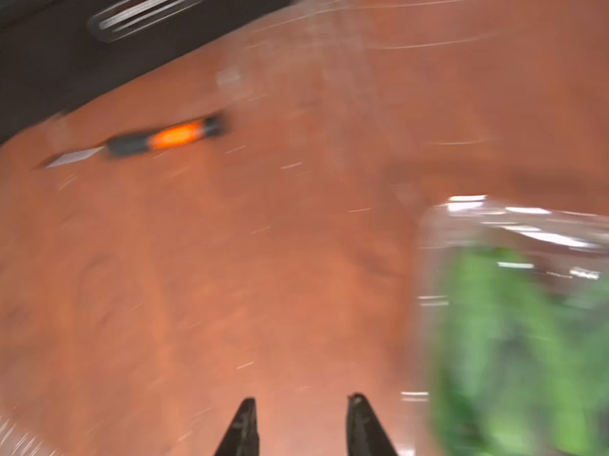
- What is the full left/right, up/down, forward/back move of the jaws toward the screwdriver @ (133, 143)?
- left by 13.1 cm; up by 2.4 cm; forward by 18.4 cm
